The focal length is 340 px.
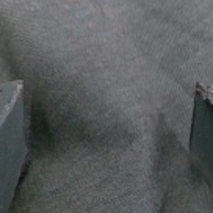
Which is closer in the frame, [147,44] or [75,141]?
[75,141]

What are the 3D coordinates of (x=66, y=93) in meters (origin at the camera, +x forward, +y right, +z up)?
(0.111, -0.013, 0.004)

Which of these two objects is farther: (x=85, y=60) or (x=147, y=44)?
(x=147, y=44)

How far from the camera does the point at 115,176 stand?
99 millimetres

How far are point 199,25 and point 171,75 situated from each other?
3.8 centimetres

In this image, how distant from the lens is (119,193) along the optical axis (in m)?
0.097

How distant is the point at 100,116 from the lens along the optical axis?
10.8 centimetres

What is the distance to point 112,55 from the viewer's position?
0.430 ft

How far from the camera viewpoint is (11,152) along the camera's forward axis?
84mm

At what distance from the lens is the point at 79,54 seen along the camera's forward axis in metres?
0.121

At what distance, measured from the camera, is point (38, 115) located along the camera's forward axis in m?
0.116

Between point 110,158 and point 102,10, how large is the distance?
0.276 feet

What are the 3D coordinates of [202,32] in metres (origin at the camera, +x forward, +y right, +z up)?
(0.162, 0.045, 0.035)

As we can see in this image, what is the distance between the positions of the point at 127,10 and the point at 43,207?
0.350 ft

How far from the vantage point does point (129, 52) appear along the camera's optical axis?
0.142 m

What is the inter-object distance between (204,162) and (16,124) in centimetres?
5.2

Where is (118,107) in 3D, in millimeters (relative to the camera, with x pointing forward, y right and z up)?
(111, 4, 0)

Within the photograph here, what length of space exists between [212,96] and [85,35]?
57mm

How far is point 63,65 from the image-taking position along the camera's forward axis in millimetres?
114

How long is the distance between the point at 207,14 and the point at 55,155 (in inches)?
4.24
